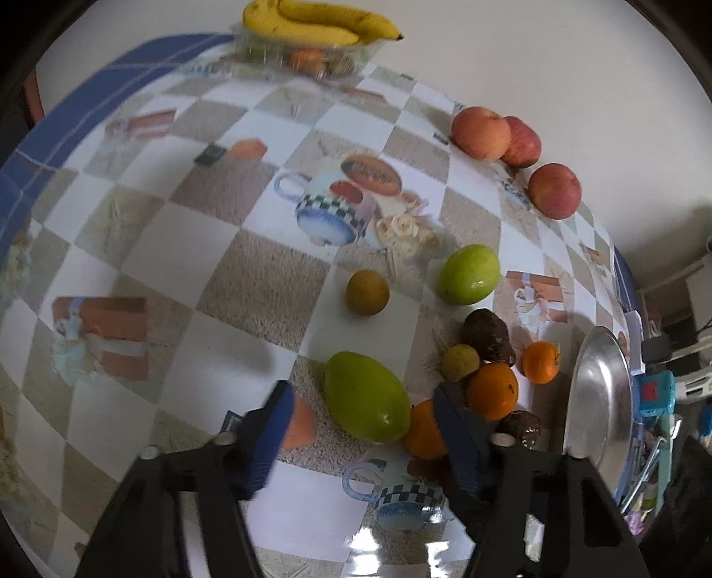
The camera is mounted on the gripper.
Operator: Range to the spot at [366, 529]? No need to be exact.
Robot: 13 cm.
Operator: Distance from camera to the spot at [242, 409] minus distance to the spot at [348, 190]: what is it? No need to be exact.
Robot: -6 cm.
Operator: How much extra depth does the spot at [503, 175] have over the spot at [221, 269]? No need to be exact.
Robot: 14 cm.
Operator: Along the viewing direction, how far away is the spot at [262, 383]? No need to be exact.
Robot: 14 cm.
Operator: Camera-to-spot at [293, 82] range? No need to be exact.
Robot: 22 cm.
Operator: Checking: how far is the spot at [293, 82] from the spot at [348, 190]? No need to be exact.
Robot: 18 cm.
